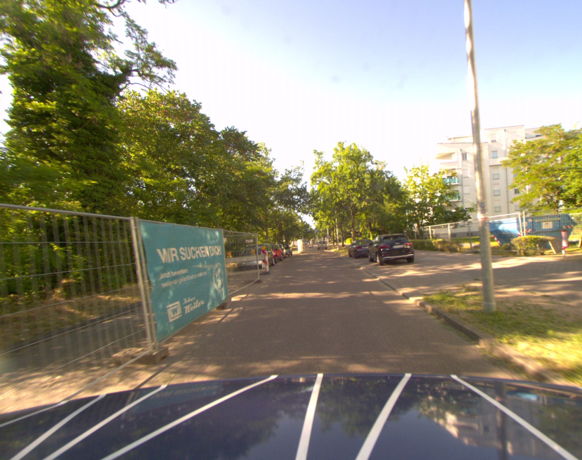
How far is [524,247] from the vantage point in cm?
999

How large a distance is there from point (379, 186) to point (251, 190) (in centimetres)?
1173

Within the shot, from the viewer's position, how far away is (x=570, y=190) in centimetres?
2061

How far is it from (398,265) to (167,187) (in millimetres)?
12120

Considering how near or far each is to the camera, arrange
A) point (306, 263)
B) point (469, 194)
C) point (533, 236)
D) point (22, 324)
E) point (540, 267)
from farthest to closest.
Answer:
point (469, 194), point (306, 263), point (533, 236), point (540, 267), point (22, 324)

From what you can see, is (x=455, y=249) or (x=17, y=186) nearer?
(x=17, y=186)

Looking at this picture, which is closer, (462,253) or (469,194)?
(462,253)

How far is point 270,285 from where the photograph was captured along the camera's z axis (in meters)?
10.3

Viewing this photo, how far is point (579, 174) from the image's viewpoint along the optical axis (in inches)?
775

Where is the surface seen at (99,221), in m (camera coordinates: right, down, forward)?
(-6.57, -0.28, 9.98)

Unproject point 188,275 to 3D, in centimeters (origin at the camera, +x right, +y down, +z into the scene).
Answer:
(-189, 88, 514)

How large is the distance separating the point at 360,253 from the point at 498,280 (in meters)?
11.5

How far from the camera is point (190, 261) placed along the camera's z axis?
5.29 metres

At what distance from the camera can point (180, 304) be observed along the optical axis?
182 inches

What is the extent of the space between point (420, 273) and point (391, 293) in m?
3.46

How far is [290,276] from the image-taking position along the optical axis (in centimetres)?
1271

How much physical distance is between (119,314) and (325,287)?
6026mm

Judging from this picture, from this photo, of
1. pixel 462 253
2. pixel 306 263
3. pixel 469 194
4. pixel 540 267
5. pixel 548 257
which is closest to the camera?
pixel 540 267

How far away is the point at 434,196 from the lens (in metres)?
28.1

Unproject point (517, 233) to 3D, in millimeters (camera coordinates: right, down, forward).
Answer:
(11456, 142, 11832)

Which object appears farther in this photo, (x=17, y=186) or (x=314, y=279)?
(x=314, y=279)

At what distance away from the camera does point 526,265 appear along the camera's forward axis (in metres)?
8.63

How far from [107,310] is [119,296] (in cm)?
213
